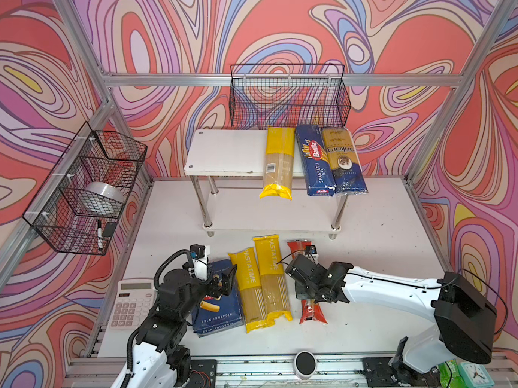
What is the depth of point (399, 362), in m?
0.65
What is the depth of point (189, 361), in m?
0.68
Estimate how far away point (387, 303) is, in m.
0.53
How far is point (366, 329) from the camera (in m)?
0.83
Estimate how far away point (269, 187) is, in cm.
69.3
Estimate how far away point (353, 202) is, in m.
1.16
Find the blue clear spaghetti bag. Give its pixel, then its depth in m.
(349, 179), 0.706 m
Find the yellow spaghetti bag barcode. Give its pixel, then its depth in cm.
(278, 178), 70.9 cm
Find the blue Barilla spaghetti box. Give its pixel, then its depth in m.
(320, 181), 0.690 m
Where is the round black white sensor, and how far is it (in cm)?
(305, 362), 72.4 cm
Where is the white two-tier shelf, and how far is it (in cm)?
(229, 200), 110.8 cm
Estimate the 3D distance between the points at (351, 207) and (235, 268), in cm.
59.9
